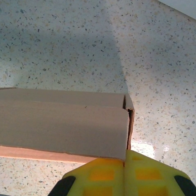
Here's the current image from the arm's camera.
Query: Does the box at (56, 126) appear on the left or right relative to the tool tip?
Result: Left
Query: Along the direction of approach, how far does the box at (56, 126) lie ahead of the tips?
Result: 0.006 meters
